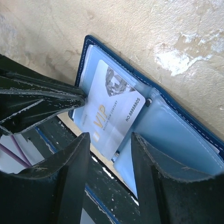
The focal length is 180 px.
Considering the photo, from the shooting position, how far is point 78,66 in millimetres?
182

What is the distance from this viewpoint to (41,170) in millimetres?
72

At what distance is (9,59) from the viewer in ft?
0.51

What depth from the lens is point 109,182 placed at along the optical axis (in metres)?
0.21

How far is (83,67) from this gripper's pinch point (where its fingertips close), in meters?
0.07

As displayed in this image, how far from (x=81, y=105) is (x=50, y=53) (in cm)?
8.8

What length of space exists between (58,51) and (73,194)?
16.3 centimetres

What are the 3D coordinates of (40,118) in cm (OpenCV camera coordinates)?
(-7.0, 0.7, 18.0)

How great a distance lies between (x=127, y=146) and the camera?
0.525 feet

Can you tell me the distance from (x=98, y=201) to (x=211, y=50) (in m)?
0.22

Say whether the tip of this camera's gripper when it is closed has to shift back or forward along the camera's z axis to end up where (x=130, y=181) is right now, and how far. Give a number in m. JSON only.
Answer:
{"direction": "forward", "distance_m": 0.020}

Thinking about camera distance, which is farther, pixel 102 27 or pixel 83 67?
pixel 83 67

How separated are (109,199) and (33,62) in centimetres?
20.9

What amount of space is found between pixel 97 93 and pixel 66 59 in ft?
0.20

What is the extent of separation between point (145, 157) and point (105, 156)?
0.10 metres

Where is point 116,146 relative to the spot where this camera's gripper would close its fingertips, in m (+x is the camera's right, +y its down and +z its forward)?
(0.007, 0.011, 0.020)

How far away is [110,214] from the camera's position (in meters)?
0.23

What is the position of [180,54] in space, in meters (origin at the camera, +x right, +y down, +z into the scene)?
(0.043, -0.036, 0.115)

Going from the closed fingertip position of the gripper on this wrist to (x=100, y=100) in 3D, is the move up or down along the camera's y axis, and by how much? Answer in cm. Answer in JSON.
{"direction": "up", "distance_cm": 3.1}

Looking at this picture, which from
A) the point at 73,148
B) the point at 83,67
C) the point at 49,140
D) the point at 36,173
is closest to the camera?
the point at 36,173

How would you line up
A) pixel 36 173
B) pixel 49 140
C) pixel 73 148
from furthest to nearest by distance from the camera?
pixel 49 140, pixel 73 148, pixel 36 173

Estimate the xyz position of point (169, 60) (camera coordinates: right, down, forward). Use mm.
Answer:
(38, -34, 121)

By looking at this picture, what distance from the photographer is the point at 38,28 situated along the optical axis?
21.8 centimetres

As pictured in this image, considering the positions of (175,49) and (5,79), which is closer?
(175,49)

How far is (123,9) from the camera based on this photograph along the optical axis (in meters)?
0.13

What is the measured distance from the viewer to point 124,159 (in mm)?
166

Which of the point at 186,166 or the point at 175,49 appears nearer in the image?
the point at 186,166
